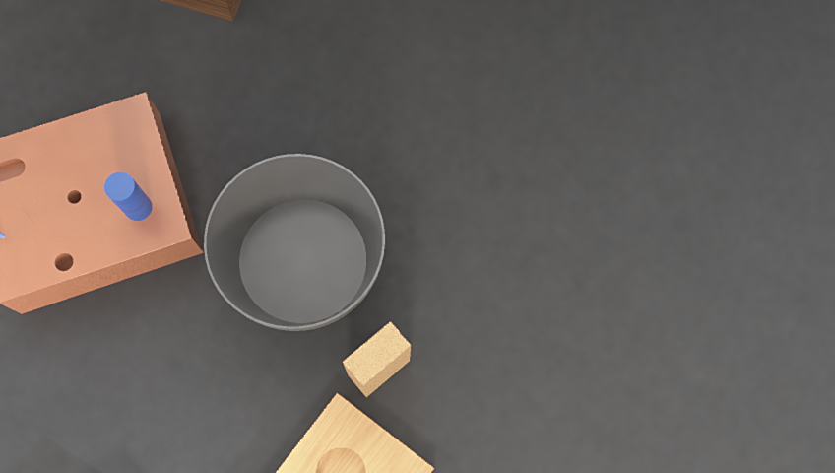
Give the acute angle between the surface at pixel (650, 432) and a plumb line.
90°.

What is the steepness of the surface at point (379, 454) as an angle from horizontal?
0°.

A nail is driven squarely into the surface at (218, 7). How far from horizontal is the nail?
0°.

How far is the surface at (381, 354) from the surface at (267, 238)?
19 cm.

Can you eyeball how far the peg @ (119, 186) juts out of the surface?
7 cm.

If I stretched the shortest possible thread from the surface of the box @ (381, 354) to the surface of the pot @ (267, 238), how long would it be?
3 cm.

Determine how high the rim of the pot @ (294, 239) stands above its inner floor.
8 cm.

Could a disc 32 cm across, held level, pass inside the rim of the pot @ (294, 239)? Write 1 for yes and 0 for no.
0

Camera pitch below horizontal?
75°.

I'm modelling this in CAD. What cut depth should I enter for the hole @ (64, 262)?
2 cm.

